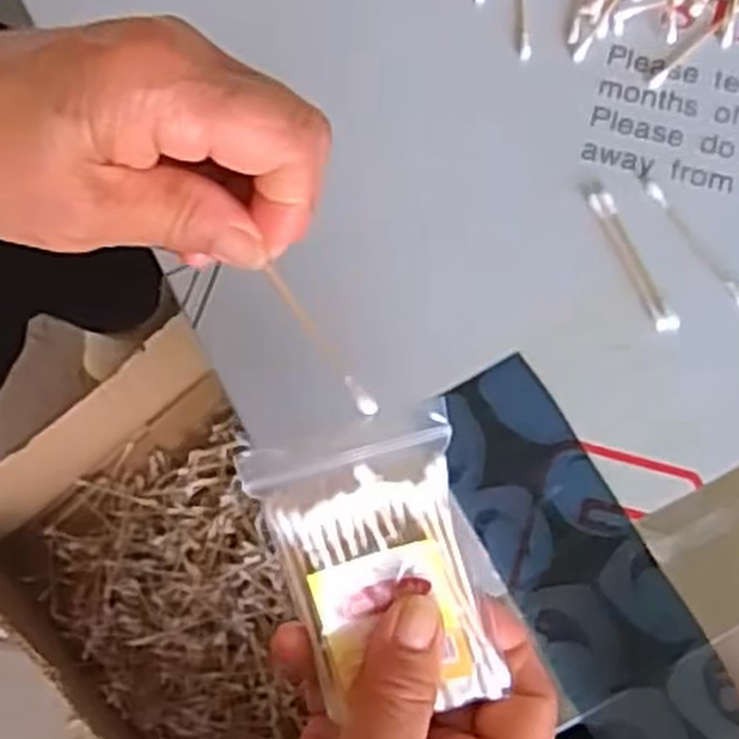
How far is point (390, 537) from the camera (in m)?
0.281
